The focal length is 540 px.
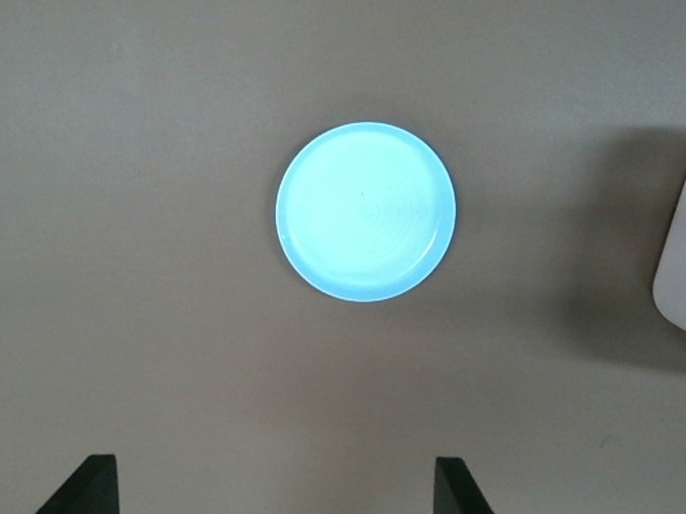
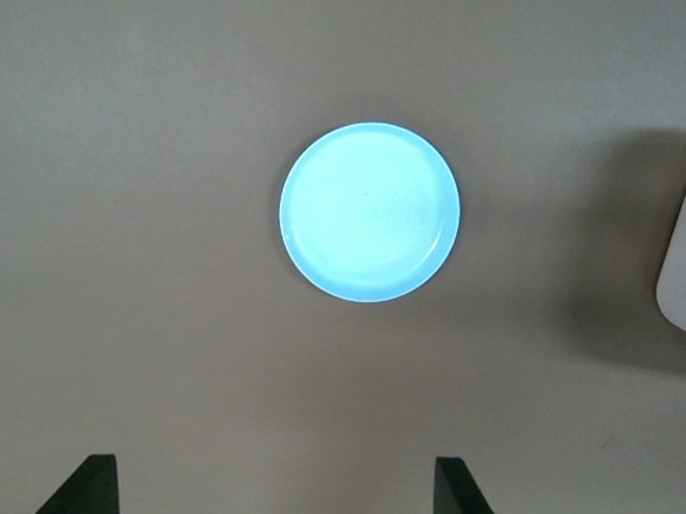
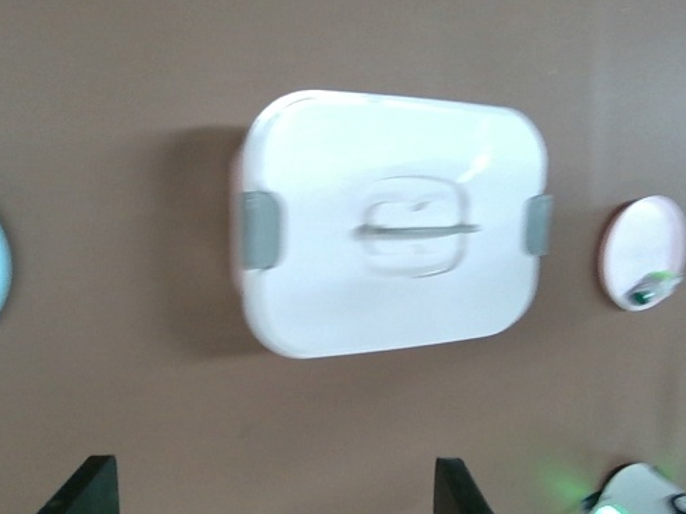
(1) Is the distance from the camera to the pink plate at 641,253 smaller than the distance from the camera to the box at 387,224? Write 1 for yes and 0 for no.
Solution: 0
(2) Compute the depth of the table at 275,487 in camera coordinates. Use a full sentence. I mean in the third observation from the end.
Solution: The table at 275,487 lies at roughly 638mm from the camera.
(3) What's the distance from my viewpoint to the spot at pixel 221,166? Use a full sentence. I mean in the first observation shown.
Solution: Judging by eye, the spot at pixel 221,166 is 564mm from the camera.
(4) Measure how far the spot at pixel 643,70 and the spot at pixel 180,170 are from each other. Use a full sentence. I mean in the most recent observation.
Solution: Going straight from the spot at pixel 643,70 to the spot at pixel 180,170 covers 718mm.
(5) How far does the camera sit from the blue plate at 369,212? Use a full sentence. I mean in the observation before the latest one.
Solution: The distance from the camera to the blue plate at 369,212 comes out to 573mm.
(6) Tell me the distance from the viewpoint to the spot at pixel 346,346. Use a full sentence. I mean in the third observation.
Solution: Judging by eye, the spot at pixel 346,346 is 501mm from the camera.
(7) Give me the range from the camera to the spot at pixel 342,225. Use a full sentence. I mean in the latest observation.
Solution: The distance from the camera to the spot at pixel 342,225 comes out to 483mm.
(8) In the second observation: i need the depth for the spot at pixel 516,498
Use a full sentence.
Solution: The distance from the camera to the spot at pixel 516,498 comes out to 650mm.
